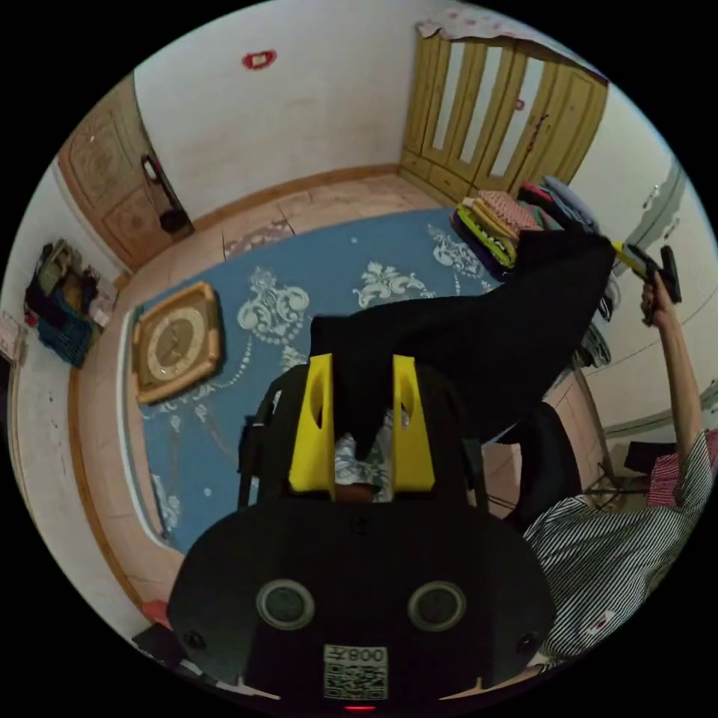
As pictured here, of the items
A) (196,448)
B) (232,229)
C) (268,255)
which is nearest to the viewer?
(196,448)

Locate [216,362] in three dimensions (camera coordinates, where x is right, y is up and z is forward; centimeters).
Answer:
(-48.0, 1.5, 59.3)

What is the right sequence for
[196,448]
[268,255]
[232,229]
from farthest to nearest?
[232,229]
[268,255]
[196,448]

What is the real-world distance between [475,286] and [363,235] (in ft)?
1.841

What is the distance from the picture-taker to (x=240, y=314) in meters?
0.710

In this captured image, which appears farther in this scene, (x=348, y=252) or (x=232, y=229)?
(x=232, y=229)

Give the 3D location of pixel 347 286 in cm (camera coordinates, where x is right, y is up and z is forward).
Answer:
(-6.0, 30.6, 77.2)

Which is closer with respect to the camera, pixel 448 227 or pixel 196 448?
pixel 196 448

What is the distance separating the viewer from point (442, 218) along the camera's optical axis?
0.982m

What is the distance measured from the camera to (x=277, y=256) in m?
0.808

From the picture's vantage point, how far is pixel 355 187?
2.055 meters

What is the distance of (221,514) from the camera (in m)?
0.482

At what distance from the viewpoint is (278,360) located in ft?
2.181

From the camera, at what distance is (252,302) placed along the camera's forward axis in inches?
28.70

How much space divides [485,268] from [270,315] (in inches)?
39.39

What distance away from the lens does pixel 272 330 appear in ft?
2.289

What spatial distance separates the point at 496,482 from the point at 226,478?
1633mm

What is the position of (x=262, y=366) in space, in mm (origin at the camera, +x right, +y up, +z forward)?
(-333, 3, 654)

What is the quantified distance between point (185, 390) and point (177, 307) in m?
0.367

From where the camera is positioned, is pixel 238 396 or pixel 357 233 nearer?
pixel 238 396

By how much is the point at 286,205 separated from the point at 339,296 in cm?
208.7

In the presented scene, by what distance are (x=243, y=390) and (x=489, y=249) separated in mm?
1192

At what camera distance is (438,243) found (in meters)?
0.898
